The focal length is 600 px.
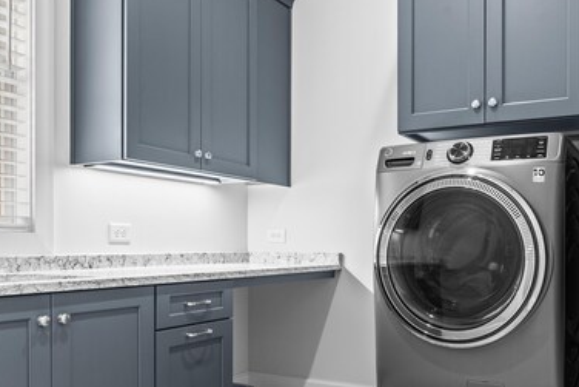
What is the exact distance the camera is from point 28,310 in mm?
1789

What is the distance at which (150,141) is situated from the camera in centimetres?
266

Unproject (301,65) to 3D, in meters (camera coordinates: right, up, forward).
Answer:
(0.08, 0.77, 3.70)

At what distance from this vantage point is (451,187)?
7.31 feet

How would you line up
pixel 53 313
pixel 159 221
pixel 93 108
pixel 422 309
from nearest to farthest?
pixel 53 313 < pixel 422 309 < pixel 93 108 < pixel 159 221

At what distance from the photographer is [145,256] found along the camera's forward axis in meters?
3.01

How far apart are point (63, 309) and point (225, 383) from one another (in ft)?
2.88

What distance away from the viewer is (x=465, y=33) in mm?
2553

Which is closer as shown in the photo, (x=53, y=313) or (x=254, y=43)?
(x=53, y=313)

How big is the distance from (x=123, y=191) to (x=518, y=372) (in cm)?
196

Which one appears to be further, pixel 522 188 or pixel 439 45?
pixel 439 45

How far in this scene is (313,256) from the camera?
352cm

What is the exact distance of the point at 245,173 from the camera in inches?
128

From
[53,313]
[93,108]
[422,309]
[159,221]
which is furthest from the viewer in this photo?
[159,221]

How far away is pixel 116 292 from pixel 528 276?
143 cm

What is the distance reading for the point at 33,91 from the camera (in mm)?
2612

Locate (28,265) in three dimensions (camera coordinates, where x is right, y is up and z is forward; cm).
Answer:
(-104, -30, 247)

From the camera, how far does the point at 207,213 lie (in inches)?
137

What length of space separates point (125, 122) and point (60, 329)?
978 mm

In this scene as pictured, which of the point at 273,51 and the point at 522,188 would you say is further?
the point at 273,51

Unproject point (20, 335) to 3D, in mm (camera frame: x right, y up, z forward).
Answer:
(-775, -413, 1766)

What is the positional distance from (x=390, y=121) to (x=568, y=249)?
4.28 ft

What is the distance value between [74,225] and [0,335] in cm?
103
